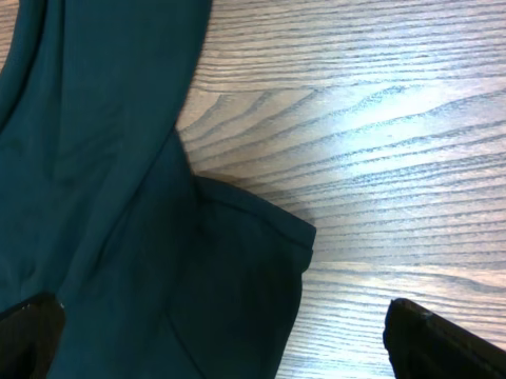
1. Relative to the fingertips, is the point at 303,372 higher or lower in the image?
Lower
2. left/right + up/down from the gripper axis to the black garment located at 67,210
0.114 meters to the left; 0.051 meters down
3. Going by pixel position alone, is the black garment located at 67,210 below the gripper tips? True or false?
False
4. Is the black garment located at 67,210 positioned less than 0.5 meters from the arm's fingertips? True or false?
True
